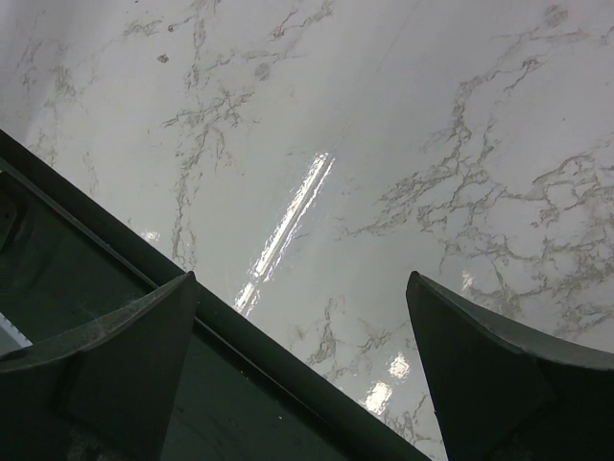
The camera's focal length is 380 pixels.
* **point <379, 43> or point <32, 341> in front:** point <379, 43>
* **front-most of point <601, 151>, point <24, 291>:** point <601, 151>
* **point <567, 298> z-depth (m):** 0.23
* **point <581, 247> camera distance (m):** 0.22
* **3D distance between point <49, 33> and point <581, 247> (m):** 0.47
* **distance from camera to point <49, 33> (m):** 0.35
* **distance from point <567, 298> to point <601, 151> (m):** 0.09
